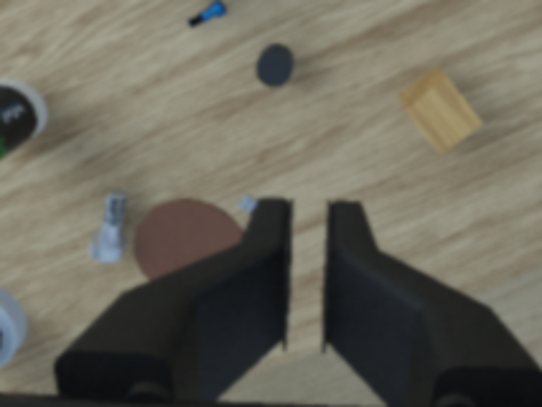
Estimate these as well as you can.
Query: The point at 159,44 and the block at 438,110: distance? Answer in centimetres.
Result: 21.8 cm
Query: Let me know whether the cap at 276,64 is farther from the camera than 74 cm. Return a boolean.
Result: false
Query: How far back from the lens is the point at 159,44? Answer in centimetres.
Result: 42.0 cm
